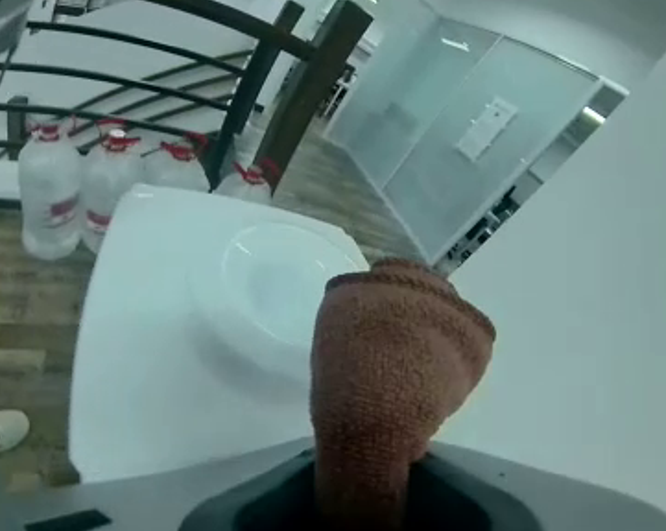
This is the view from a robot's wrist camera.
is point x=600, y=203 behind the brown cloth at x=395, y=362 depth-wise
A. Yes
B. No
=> A
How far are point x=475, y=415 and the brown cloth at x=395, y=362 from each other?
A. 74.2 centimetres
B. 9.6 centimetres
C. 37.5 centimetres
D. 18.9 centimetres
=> C
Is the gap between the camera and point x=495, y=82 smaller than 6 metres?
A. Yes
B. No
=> A
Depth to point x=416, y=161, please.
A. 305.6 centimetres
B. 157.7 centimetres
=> A
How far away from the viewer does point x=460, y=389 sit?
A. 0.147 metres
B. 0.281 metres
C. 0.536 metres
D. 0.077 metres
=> D
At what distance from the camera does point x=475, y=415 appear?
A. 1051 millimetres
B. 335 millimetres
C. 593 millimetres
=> B
